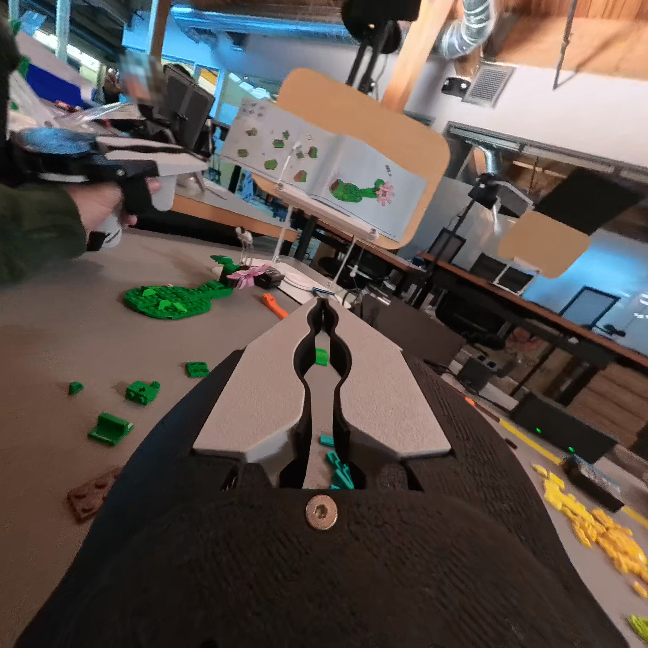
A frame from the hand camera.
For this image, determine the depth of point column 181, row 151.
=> around 31 cm
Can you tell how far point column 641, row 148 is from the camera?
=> around 259 cm
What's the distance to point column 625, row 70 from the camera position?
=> around 254 cm
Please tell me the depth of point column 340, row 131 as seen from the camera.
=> around 51 cm
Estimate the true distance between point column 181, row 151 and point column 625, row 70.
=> around 432 cm
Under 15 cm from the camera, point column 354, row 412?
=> yes
